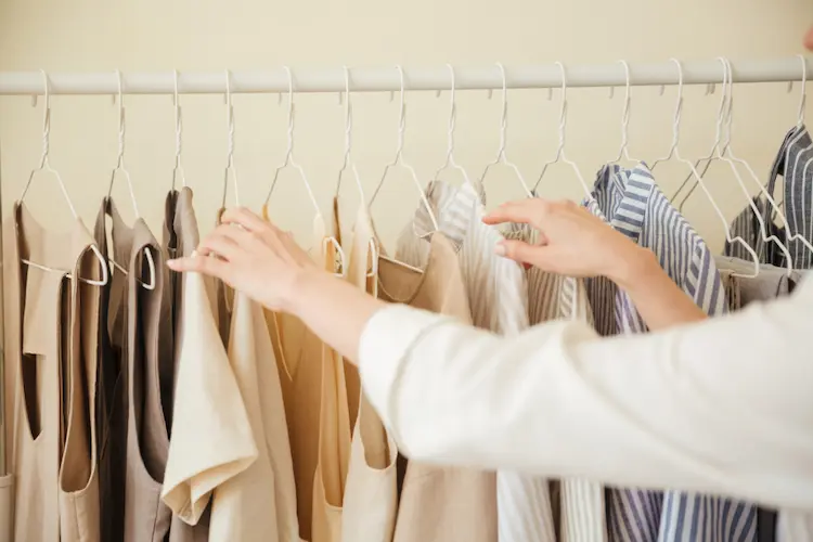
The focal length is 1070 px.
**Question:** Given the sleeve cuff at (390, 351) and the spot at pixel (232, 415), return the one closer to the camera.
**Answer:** the sleeve cuff at (390, 351)

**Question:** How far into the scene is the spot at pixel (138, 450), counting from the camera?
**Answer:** 1.27 metres

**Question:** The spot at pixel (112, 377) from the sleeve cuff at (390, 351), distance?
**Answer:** 0.54 metres

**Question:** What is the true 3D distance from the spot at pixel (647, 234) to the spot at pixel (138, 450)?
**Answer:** 0.67 metres

